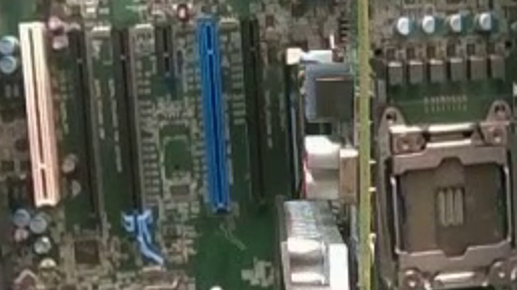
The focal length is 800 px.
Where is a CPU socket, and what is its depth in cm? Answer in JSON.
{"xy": [451, 218], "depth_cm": 40.0}
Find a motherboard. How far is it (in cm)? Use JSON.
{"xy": [165, 85], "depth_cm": 38.5}
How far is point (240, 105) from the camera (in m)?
0.39
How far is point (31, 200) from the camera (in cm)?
38.0
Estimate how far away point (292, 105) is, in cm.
38.5
